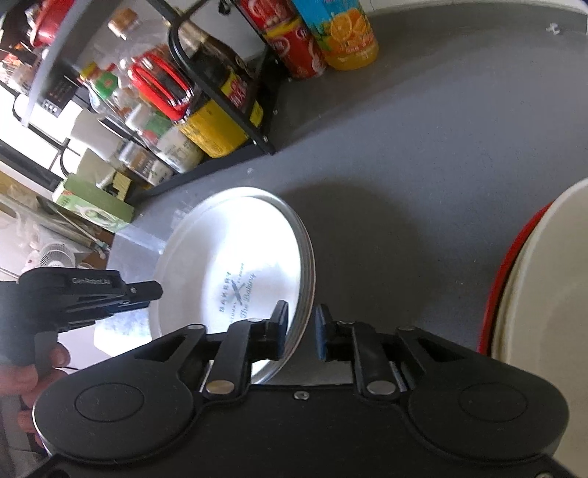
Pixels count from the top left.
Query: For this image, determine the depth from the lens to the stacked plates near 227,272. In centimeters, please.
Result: around 25.5 centimeters
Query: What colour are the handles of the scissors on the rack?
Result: Red
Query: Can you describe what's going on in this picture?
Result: A black gripper hovers over a dark grey surface with a round, white-faced item printed with the word "BAKERY" and the edges of some plates on the right. Behind them, a black rack holds bottles, jars and a pair of red-handled scissors, with cans next to it. A hand is visible at the left edge, gripping a dark handle.
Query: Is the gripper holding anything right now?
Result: No, its jaws look empty
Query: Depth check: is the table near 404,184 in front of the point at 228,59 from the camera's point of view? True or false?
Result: true
